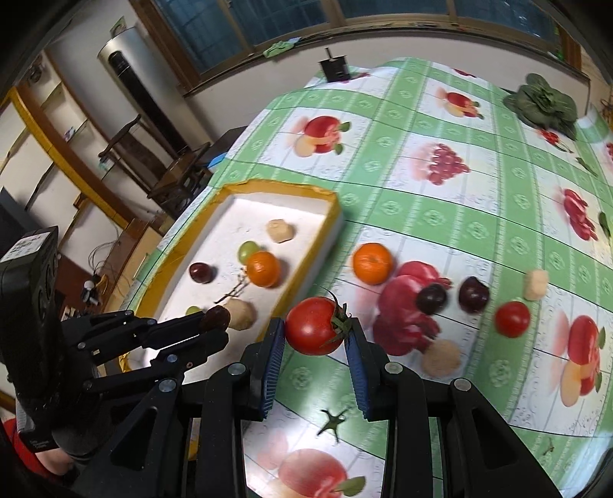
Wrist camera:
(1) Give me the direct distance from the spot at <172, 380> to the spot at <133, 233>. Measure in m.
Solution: Approximately 1.938 m
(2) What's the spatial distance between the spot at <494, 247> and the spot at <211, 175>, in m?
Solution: Approximately 1.545 m
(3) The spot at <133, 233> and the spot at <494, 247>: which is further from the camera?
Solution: The spot at <133, 233>
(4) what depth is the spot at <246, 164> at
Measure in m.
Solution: Approximately 0.349 m
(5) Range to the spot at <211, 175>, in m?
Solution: Approximately 1.354 m
